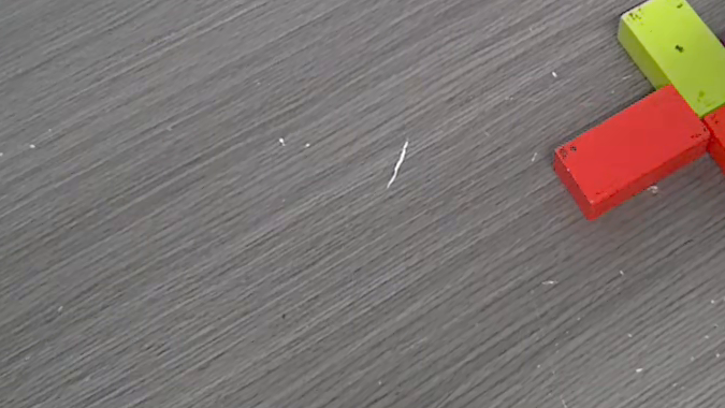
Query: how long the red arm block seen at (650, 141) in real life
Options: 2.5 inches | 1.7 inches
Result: 2.5 inches
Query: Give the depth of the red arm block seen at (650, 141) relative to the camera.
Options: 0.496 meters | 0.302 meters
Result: 0.302 meters
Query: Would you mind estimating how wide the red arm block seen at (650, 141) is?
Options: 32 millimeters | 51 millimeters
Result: 32 millimeters
